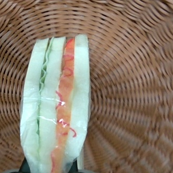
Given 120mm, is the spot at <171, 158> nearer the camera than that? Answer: no
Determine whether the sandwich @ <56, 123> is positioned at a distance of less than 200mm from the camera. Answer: yes
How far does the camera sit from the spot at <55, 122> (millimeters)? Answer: I'd estimate 141mm.
